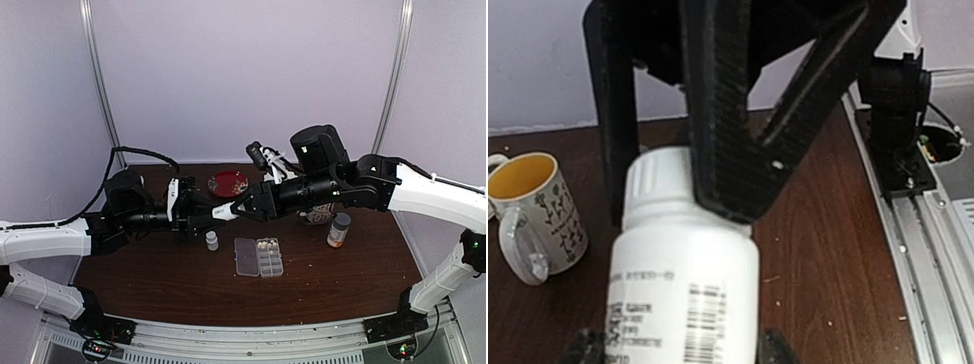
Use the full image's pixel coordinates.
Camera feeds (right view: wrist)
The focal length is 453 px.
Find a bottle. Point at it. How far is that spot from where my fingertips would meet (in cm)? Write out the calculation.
Where the fingertips would meet: pixel (677, 353), depth ≈ 9.3 cm
Bottle: pixel (680, 320), depth ≈ 7.5 cm
Ahead = object depth − fingertip depth = 7.5 − 9.3 = -1.8 cm
Right of the fingertips ≈ 0.0 cm
Down from the fingertips ≈ -1.7 cm
Straight-line distance = √(ahead² + right² + down²) = √((-1.8)² + 0.0² + (-1.7)²) = 2.5 cm
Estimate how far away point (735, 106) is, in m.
0.090
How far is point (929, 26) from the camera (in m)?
0.675
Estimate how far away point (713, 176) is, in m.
0.087
